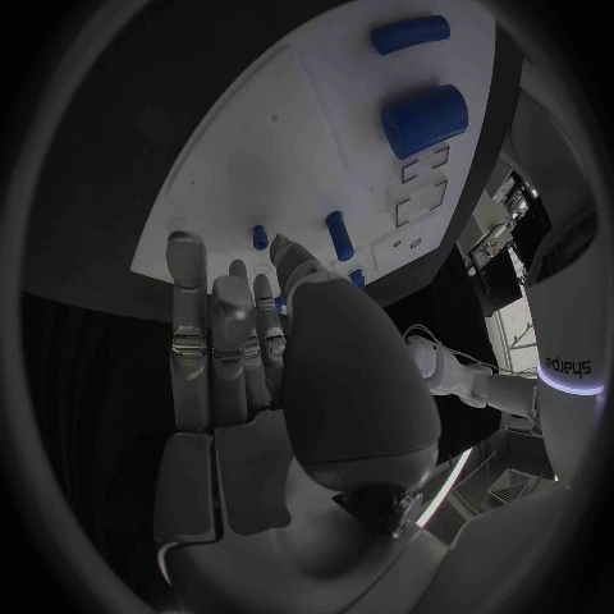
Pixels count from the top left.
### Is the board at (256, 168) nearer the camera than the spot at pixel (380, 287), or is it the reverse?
the board at (256, 168)

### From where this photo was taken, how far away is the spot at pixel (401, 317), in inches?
52.9 inches

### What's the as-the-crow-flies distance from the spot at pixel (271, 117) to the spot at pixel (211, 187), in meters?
0.052 meters

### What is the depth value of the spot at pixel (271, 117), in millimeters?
71 millimeters

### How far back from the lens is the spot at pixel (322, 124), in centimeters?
8.2 centimeters

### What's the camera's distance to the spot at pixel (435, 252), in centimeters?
35.0 centimeters

